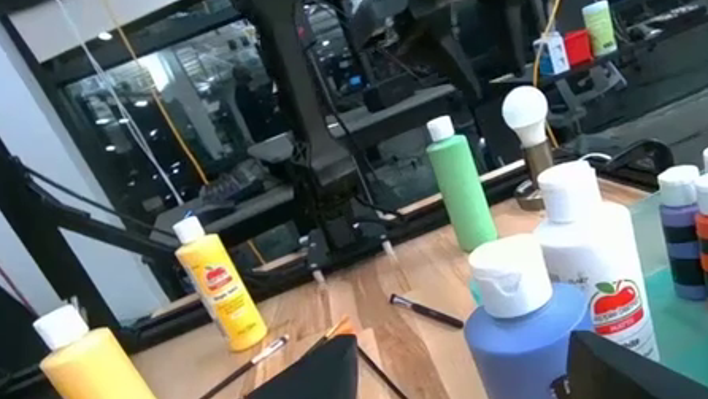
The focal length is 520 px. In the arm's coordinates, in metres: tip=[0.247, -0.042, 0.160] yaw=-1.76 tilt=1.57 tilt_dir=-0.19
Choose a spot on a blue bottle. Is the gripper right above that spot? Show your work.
Blue bottle: at (531, 380)
Going straight down, the gripper lands: below the image
Gap right in the image ≈ 0.009 m
Gap up in the image ≈ 0.065 m
Image right, in the arm's axes = (cos(yaw), sin(yaw)) = (cos(-1.76), sin(-1.76)) = (-0.188, -0.982)
Image up, in the arm's axes = (-sin(yaw), cos(yaw)) = (0.982, -0.188)
Move = gap right · image right + gap up · image up = 0.009 · (-0.188, -0.982) + 0.065 · (0.982, -0.188) = (0.062, -0.021) m
Goal = tip + move = (0.247, -0.042) + (0.062, -0.021) = (0.309, -0.063) m
Distance to move = √(0.062² + (-0.021)²) = 0.065 m
Lined up (within 0.02 m)? 0.065 ≥ 0.02, so no
